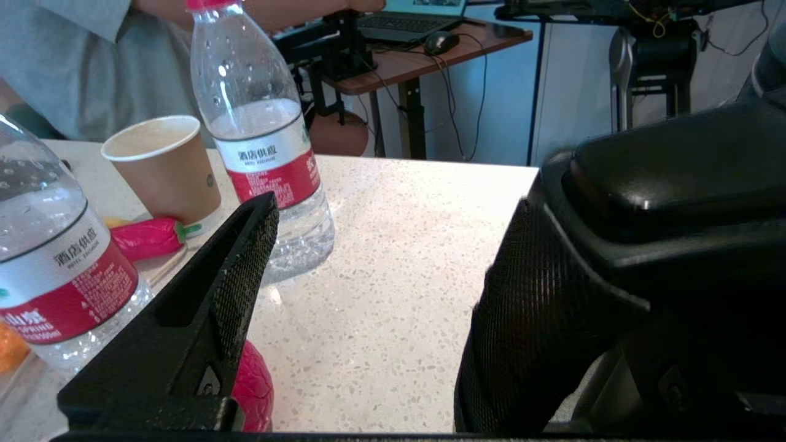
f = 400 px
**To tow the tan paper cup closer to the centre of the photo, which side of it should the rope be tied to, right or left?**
Right.

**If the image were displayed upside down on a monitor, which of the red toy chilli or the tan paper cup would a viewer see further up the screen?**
The red toy chilli.

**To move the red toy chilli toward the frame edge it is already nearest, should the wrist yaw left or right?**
Right.

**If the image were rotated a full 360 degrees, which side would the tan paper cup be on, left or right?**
Left.

